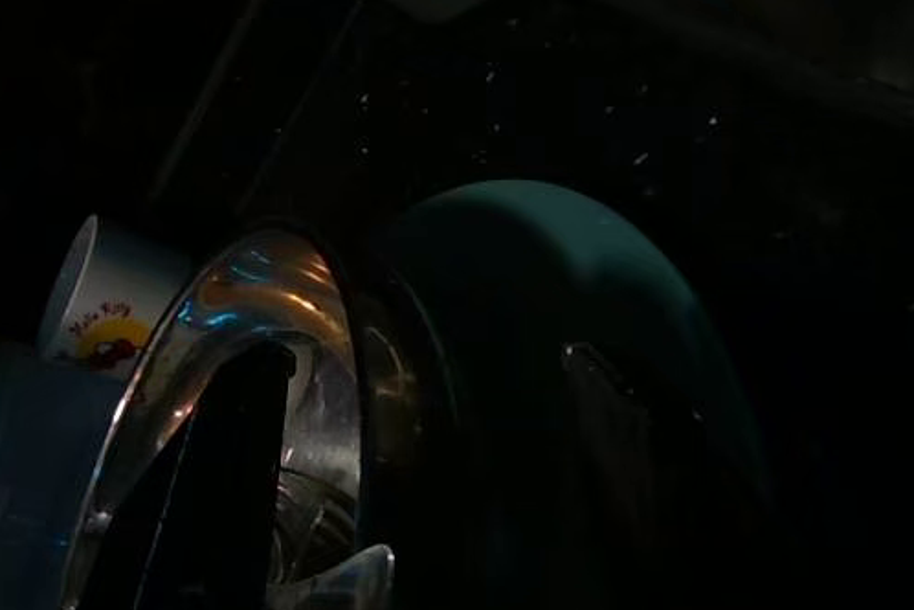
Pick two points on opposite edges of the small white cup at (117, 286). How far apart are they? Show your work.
Real size ≈ 7.6 cm
Opposite edges: (82, 365), (139, 239)
Size in the image = √((139 - 82)² + (365 - 239)²) = 138 px
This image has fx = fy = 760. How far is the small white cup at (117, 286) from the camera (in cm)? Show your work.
Distance from the camera = focal length · real size / size in the image = 760 · 7.6 / 138 = 41.9 cm
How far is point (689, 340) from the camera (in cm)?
15.6
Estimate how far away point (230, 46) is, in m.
0.43
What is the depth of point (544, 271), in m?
0.19
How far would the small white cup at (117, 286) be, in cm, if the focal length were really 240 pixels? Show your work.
Distance from the camera = focal length · real size / size in the image = 240 · 7.6 / 138 = 13.2 cm
